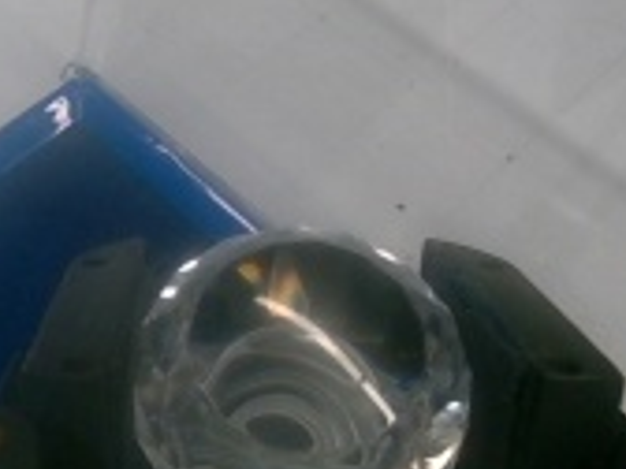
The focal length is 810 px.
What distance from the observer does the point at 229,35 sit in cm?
20.9

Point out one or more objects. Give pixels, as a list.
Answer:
- faceted clear knob [299,385]

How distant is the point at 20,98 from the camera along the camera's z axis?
0.191m

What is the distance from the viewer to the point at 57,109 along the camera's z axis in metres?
0.172

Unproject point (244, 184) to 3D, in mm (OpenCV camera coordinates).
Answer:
(-16, -11, 186)

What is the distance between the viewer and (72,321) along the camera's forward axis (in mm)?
83

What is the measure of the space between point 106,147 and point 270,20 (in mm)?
65

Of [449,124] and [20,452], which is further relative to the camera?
[449,124]

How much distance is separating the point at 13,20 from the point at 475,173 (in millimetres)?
121

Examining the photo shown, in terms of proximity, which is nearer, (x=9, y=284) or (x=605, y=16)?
(x=9, y=284)

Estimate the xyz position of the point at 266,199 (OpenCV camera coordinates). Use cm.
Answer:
(-1.1, -0.8, 18.4)

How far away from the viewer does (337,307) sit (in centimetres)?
8.6

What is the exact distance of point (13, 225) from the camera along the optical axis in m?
0.157

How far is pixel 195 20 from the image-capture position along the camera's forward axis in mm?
210

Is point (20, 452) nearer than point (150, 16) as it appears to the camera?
Yes

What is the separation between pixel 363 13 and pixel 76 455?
0.168 metres

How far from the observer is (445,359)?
0.085m

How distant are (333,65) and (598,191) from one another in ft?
0.228
